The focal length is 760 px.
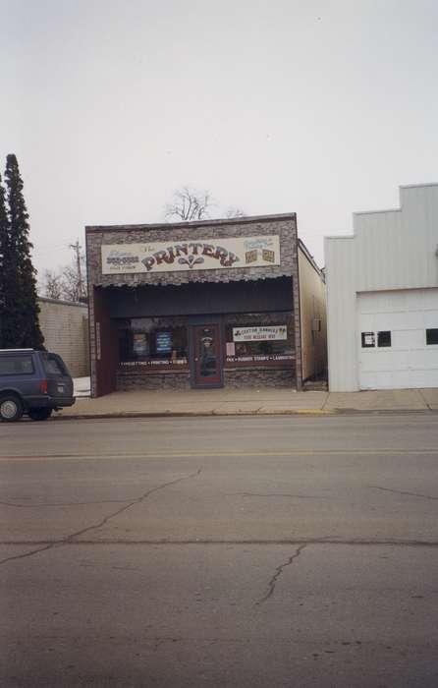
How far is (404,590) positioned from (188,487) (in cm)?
405

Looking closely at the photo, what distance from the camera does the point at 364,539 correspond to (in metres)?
6.55

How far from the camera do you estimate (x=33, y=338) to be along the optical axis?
30422 mm

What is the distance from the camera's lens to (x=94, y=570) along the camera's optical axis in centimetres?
599

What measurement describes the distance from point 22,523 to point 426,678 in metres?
4.76

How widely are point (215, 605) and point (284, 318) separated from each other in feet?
67.5

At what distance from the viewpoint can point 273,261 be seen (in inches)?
936

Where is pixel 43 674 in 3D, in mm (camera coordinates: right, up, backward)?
(-965, -1819, -4207)

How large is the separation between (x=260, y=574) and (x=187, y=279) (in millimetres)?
19122

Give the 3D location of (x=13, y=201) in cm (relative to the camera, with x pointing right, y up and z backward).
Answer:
(-815, 562, -3028)

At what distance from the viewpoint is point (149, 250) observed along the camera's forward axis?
24.5 m

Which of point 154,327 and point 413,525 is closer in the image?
point 413,525

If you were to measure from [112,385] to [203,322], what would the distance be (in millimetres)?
3860

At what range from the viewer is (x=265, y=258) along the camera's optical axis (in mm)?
23797

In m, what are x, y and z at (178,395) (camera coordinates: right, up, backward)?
(-1.30, -1.65, -24.41)

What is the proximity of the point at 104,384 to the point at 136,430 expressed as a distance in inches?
406

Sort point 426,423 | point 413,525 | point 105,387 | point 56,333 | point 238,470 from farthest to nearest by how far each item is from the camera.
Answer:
1. point 56,333
2. point 105,387
3. point 426,423
4. point 238,470
5. point 413,525

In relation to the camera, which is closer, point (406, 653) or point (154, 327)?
point (406, 653)

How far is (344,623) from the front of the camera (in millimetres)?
4719

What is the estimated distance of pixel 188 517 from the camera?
24.8 feet

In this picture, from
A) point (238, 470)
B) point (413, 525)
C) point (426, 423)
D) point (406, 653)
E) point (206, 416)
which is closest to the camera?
point (406, 653)

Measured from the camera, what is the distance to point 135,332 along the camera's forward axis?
2677cm
